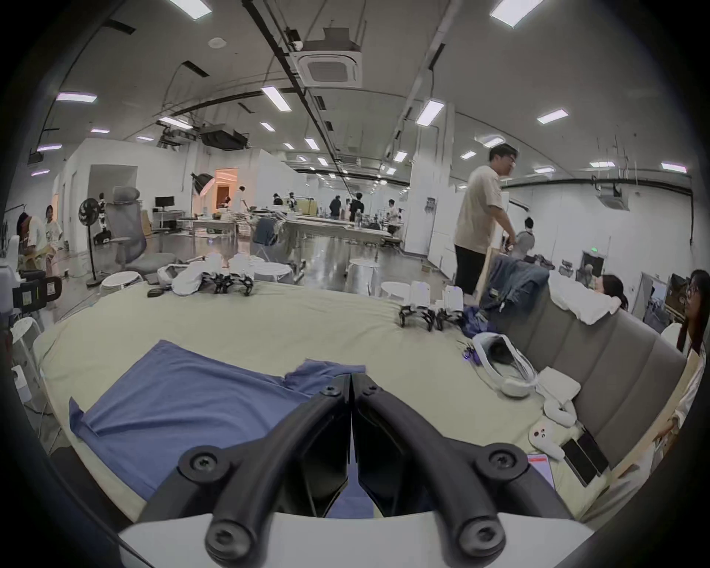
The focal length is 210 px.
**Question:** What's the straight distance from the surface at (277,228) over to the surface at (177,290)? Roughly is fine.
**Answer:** 1.6m

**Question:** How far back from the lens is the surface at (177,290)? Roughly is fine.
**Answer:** 0.8m

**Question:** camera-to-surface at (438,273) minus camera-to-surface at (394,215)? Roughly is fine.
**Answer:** -2.3m

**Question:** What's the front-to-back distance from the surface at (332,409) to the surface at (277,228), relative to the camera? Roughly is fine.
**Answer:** 2.2m

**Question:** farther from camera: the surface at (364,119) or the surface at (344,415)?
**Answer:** the surface at (364,119)

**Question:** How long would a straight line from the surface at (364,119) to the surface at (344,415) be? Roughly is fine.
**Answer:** 8.1m

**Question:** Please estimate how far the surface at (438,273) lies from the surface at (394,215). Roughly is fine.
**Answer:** 3.1m

